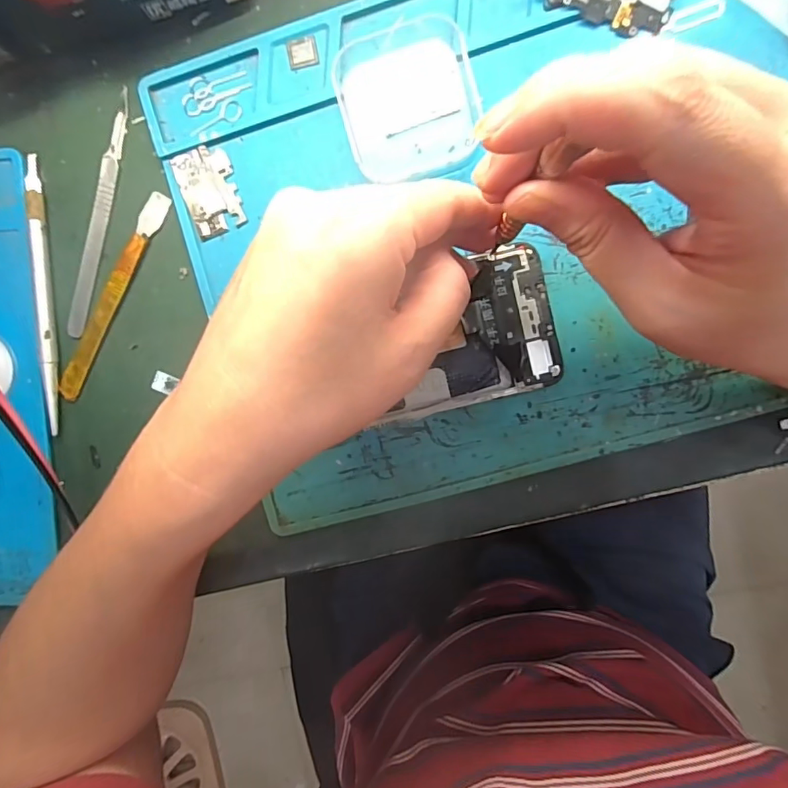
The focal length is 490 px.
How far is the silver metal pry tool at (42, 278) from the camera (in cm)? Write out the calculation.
Edge pixels: (30, 154), (56, 436)
Real size across the line of sight ~ 15.2 cm
Apparent size = sqrt((56 - 30)**2 + (436 - 154)**2) = 283 px
Depth = focal length * real size / apparent size = 490 * 15.2 / 283 = 26.3 cm
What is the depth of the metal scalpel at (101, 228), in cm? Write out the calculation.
Edge pixels: (127, 86), (75, 337)
Real size across the line of sight ~ 13.6 cm
Apparent size = sqrt((127 - 75)**2 + (337 - 86)**2) = 256 px
Depth = focal length * real size / apparent size = 490 * 13.6 / 256 = 26.0 cm
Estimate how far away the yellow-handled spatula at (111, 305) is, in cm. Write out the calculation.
Edge pixels: (163, 194), (63, 400)
Real size across the line of sight ~ 12.2 cm
Apparent size = sqrt((163 - 63)**2 + (400 - 194)**2) = 229 px
Depth = focal length * real size / apparent size = 490 * 12.2 / 229 = 26.1 cm
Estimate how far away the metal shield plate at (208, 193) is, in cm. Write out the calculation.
Edge pixels: (193, 149), (227, 232)
Real size across the line of sight ~ 4.6 cm
Apparent size = sqrt((227 - 193)**2 + (232 - 149)**2) = 90 px
Depth = focal length * real size / apparent size = 490 * 4.6 / 90 = 25.0 cm
